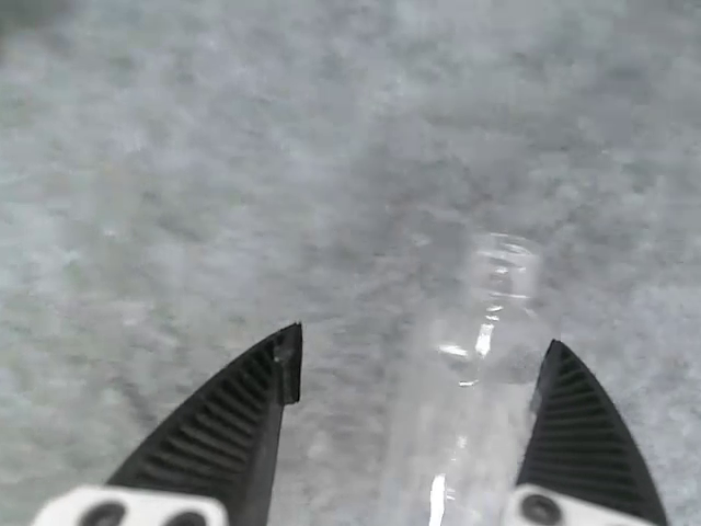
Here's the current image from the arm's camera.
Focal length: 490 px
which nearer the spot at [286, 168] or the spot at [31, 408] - the spot at [286, 168]
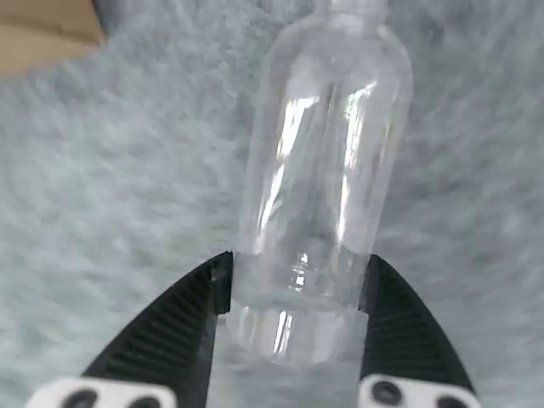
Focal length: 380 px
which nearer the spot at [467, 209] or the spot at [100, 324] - the spot at [467, 209]
